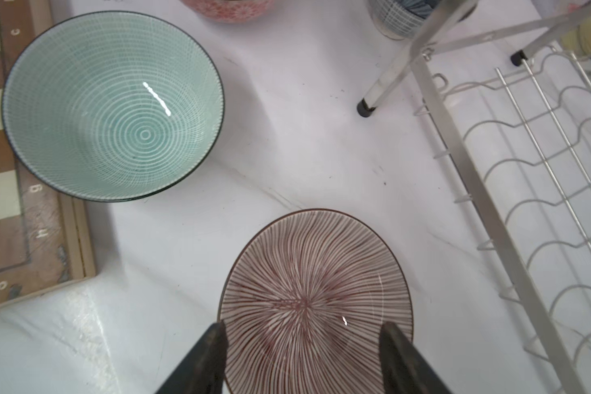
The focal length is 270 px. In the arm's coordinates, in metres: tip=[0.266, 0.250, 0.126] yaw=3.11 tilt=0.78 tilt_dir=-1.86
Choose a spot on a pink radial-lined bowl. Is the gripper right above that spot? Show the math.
Pink radial-lined bowl: at (315, 289)
Going straight down, the gripper lands at: (263, 304)
Offset right in the image ~ 0.039 m
Offset up in the image ~ 0.007 m
Image right, in the arm's axes = (cos(yaw), sin(yaw)) = (cos(3.11), sin(3.11)) = (-1.000, 0.032)
Image up, in the arm's axes = (-sin(yaw), cos(yaw)) = (-0.032, -1.000)
Move = offset right * image right + offset up * image up = 0.039 * (-1.000, 0.032) + 0.007 * (-0.032, -1.000) = (-0.039, -0.006) m
Goal = tip + move = (0.266, 0.250) + (-0.039, -0.006) = (0.227, 0.244) m
Distance to move = sqrt((-0.039)**2 + (-0.006)**2) = 0.039 m
Lined up (within 0.02 m)? 0.039 >= 0.02, so no
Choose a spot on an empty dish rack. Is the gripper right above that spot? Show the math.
Empty dish rack: at (495, 210)
Going straight down, the gripper lands at: (263, 304)
Offset right in the image ~ 0.129 m
Offset up in the image ~ 0.052 m
Image right, in the arm's axes = (cos(yaw), sin(yaw)) = (cos(3.11), sin(3.11)) = (-1.000, 0.032)
Image up, in the arm's axes = (-sin(yaw), cos(yaw)) = (-0.032, -1.000)
Move = offset right * image right + offset up * image up = 0.129 * (-1.000, 0.032) + 0.052 * (-0.032, -1.000) = (-0.131, -0.048) m
Goal = tip + move = (0.266, 0.250) + (-0.131, -0.048) = (0.135, 0.202) m
Distance to move = sqrt((-0.131)**2 + (-0.048)**2) = 0.140 m
Lined up (within 0.02 m)? 0.140 >= 0.02, so no
